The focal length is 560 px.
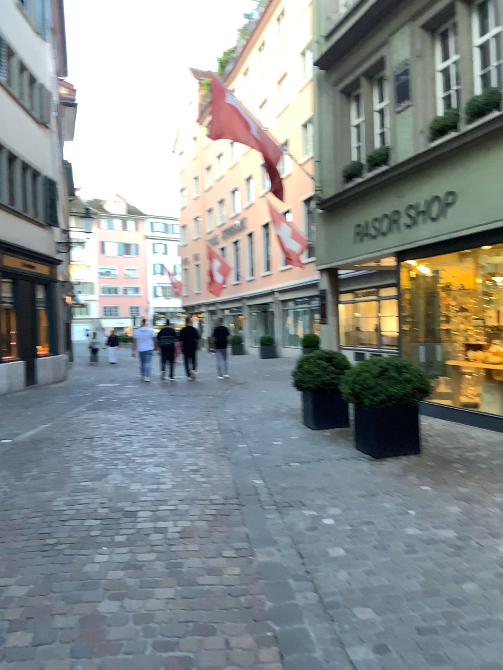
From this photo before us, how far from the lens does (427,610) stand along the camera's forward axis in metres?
2.58

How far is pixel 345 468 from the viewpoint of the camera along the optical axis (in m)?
4.93

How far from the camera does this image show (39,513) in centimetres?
390

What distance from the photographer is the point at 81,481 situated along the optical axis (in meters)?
4.59

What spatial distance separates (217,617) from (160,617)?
10.2 inches

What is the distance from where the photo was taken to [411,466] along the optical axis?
4996mm

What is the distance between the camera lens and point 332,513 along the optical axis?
3906mm

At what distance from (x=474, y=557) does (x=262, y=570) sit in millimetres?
1188

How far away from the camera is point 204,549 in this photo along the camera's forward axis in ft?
10.8

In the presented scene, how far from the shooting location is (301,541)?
343cm

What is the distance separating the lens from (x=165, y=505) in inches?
160

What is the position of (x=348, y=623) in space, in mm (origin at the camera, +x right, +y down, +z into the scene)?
(438, 1322, 2500)

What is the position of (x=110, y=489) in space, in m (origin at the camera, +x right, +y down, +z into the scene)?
(-1.10, 1.27, 4.40)

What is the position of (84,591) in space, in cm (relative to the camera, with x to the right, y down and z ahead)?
(-82, 130, 275)
